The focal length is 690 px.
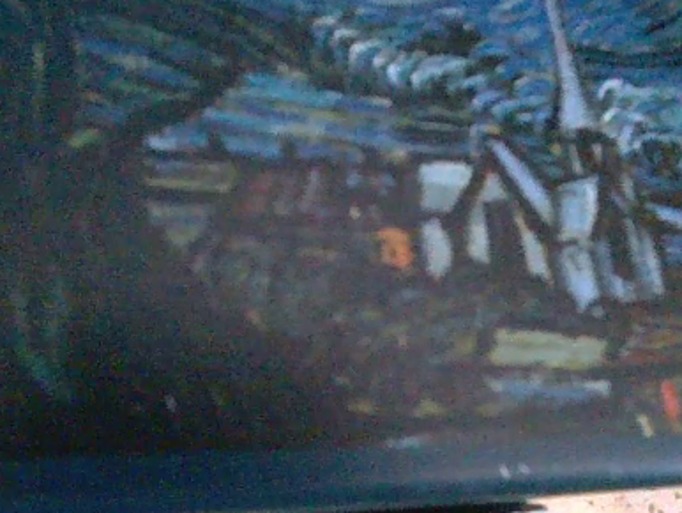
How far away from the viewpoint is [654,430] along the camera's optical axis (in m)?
0.05

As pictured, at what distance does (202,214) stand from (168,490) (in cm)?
2.1

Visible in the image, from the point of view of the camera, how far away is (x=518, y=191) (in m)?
0.06

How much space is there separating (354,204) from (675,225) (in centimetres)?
2.8

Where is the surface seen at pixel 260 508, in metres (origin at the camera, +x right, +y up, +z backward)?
(-0.006, -0.019, -0.050)

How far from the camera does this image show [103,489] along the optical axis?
0.05 metres

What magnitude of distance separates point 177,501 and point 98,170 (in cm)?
2.5

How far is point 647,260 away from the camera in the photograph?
0.06 meters

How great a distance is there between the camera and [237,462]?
0.05m

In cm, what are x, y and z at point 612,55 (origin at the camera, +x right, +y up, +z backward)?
(2.5, 1.8, -6.3)

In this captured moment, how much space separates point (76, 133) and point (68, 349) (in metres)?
0.02

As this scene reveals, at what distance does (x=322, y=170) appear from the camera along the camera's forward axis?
0.06 metres

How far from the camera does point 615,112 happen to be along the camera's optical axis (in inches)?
2.43

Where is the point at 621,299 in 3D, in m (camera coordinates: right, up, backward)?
(0.024, -0.004, -0.057)

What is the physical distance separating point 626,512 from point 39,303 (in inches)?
4.38

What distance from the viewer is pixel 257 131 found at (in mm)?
56

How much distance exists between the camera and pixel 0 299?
0.160 feet

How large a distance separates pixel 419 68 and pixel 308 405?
2.9cm
